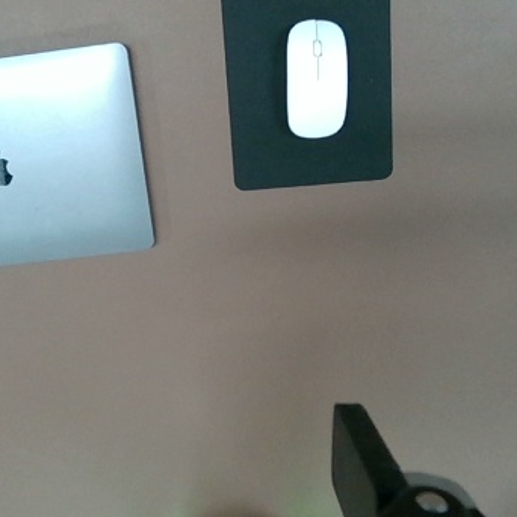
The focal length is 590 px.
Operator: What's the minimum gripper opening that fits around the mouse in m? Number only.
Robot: 0.059
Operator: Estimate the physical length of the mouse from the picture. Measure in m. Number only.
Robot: 0.112
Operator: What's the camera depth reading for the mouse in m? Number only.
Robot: 0.556
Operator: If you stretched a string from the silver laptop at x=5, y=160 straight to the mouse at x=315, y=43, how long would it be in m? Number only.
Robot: 0.330
